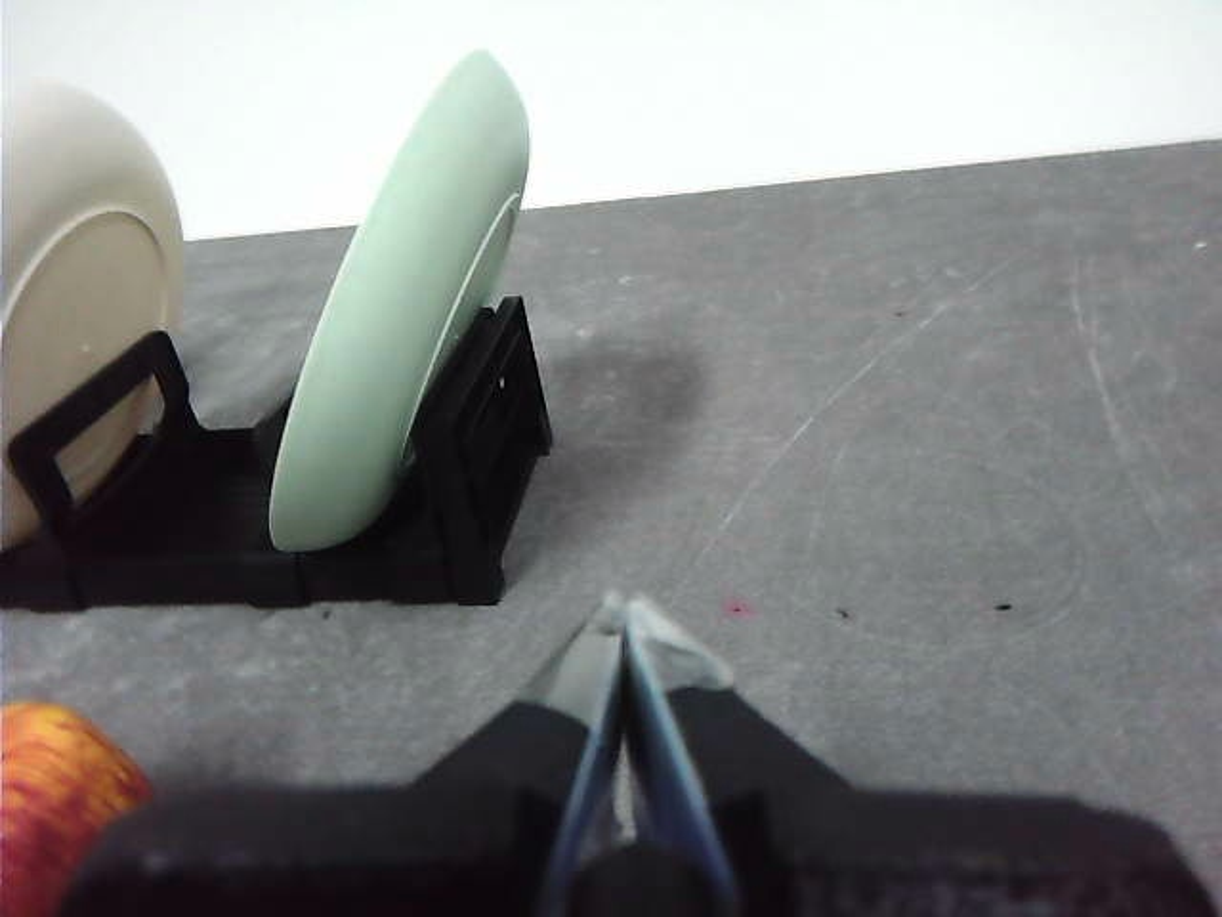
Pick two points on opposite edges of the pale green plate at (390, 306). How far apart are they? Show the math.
True size ~ 17.7 cm
Edges: (280, 549), (516, 89)
Apparent size = sqrt((516 - 280)**2 + (549 - 89)**2) = 517 px
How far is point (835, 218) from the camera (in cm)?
63.6
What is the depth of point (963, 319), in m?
0.473
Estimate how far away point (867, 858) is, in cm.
5.3
